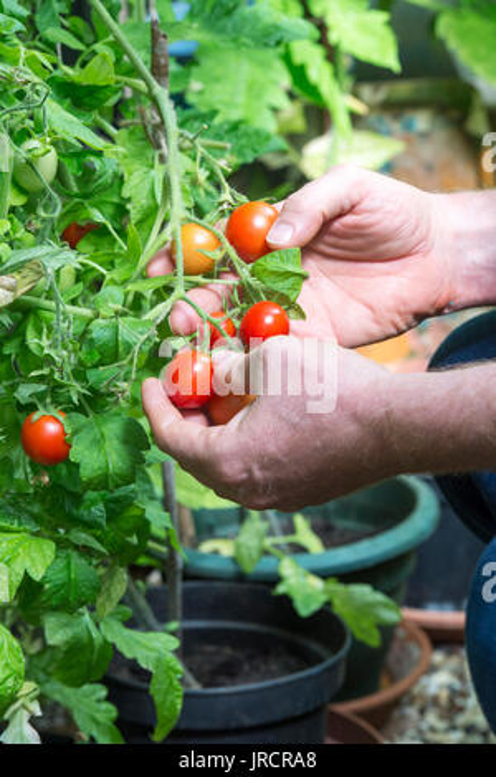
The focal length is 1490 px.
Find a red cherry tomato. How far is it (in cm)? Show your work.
Pixel: (250, 228)
Edge pixels: (243, 258), (258, 202)
Apparent size = sqrt((258 - 243)^2 + (258 - 202)^2) = 58 px
Real size: about 3.4 cm
Depth = focal length * real size / apparent size = 1490 * 3.4 / 58 = 87.3 cm
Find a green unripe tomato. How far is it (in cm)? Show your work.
Pixel: (38, 164)
Edge pixels: (25, 190), (45, 144)
Apparent size = sqrt((45 - 25)^2 + (190 - 144)^2) = 50 px
Real size: about 2.8 cm
Depth = focal length * real size / apparent size = 1490 * 2.8 / 50 = 83.4 cm
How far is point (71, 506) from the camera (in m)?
0.841
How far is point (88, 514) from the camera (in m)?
0.837
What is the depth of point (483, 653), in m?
0.903
